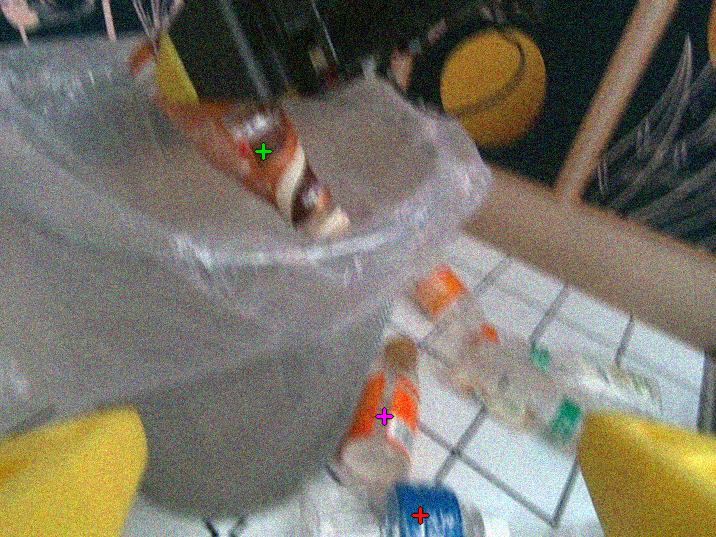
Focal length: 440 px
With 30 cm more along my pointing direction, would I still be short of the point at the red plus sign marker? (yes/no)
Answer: no
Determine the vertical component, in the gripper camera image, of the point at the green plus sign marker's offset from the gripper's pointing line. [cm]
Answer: 1.9 up
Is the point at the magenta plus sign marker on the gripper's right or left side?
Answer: right
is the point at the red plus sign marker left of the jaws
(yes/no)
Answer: no
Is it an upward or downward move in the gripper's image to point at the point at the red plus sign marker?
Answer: down
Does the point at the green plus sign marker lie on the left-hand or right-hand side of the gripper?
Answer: left
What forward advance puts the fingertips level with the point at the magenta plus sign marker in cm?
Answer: 21.4
